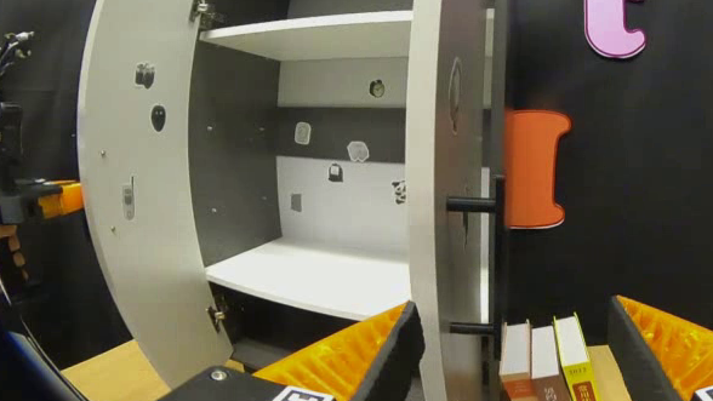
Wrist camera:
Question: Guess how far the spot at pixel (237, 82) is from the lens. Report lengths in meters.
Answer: The camera is 0.319 meters from the spot at pixel (237, 82).

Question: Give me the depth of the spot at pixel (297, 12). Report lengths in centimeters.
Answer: Looks like 35.2 centimeters.

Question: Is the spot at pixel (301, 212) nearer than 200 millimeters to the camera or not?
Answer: No

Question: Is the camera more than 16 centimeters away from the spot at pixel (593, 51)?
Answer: Yes

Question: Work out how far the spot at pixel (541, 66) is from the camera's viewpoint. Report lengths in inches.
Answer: I'd say 13.1 inches.

